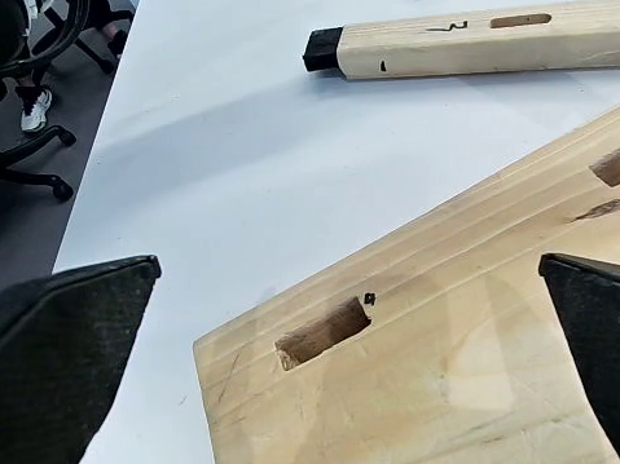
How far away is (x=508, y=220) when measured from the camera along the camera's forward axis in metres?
0.146

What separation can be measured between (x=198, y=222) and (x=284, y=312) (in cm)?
11.2

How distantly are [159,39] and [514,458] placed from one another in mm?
432

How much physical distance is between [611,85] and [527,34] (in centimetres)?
5.1

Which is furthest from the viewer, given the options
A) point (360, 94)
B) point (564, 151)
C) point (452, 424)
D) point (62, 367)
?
point (360, 94)

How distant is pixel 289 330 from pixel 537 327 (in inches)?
3.38

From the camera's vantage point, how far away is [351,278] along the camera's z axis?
0.154 m

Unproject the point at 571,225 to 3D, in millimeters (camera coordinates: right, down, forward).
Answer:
(94, -2, 136)

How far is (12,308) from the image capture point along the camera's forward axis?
65 mm

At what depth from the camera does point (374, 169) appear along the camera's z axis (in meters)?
0.219

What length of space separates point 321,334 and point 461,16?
0.204 m

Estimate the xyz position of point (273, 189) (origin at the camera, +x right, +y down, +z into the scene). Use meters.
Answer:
(-0.021, -0.025, 0.238)

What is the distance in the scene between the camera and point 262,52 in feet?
1.067

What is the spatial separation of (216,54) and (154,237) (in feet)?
0.595

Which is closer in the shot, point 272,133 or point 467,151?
point 467,151

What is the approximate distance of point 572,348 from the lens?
8.2cm

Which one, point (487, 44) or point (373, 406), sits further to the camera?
point (487, 44)

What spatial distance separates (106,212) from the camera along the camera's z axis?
0.277 meters

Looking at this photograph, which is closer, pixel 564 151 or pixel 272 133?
pixel 564 151

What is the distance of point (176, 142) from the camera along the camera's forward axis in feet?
0.971

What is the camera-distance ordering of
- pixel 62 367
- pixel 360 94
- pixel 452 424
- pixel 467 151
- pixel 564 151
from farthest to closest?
pixel 360 94, pixel 467 151, pixel 564 151, pixel 452 424, pixel 62 367

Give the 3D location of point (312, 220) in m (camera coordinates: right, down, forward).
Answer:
(0.002, -0.006, 0.215)

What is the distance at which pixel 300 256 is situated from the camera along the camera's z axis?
0.671ft
